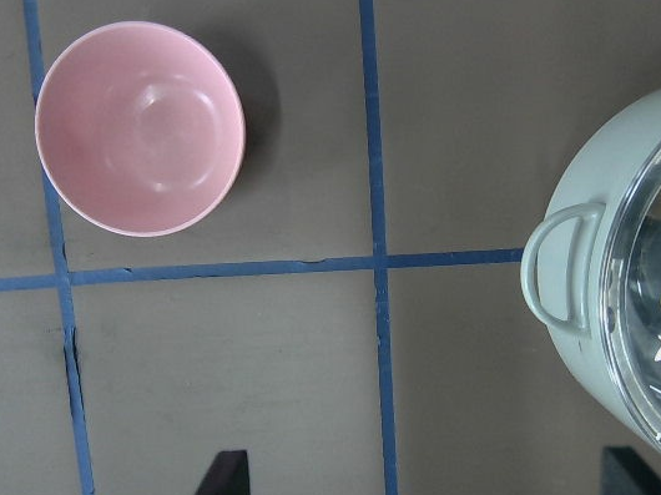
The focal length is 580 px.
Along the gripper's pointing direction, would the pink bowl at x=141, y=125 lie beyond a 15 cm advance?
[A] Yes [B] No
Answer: A
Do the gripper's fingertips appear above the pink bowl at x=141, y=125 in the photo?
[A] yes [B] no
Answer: B
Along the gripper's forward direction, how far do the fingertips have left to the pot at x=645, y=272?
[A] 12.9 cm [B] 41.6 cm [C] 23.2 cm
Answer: C
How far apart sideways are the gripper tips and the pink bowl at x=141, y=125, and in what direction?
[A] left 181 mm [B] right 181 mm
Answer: A
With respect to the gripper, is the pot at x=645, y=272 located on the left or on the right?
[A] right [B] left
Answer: A
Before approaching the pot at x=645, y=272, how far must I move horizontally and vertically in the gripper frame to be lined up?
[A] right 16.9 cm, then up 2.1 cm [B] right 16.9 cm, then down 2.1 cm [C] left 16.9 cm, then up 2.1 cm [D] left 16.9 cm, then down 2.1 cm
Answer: A
